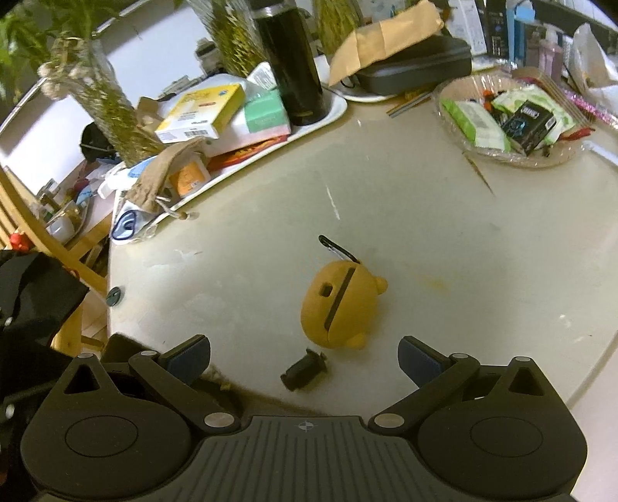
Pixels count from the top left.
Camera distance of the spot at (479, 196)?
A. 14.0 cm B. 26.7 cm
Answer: B
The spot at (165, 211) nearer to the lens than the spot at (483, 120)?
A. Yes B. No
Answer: B
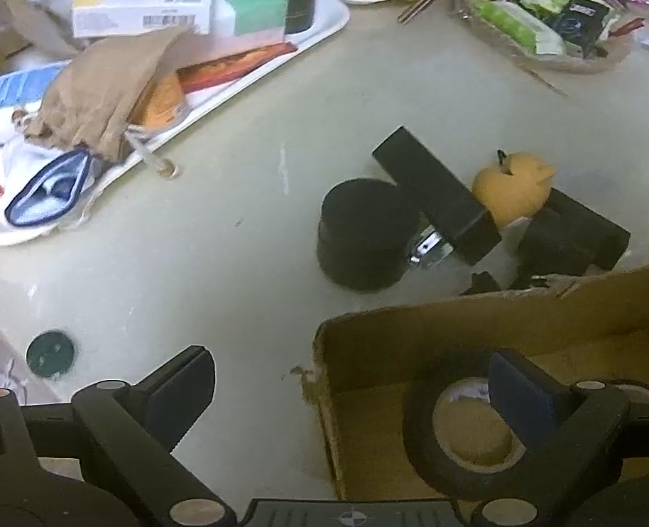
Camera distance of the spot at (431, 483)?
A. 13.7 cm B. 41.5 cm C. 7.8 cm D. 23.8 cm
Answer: D
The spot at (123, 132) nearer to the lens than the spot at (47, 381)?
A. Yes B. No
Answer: B
